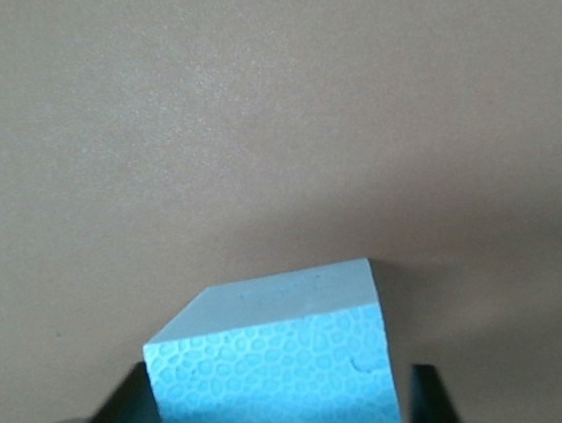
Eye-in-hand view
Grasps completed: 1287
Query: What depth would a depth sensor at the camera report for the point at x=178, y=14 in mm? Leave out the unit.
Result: 184
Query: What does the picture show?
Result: A light blue, foam-like block sits between dark gripper fingers at the bottom edge, against a plain greyish-brown surface.
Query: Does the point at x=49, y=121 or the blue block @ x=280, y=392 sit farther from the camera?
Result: point at x=49, y=121
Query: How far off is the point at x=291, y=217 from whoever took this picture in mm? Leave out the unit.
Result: 186
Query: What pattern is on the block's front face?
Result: It has a pattern of small, rounded, cell-like bumps.
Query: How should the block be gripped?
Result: Hold it gently by its sides, as it looks soft enough to dent.
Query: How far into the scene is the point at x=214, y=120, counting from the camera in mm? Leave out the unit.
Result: 186
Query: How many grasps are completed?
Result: 1287 grasps have been completed.
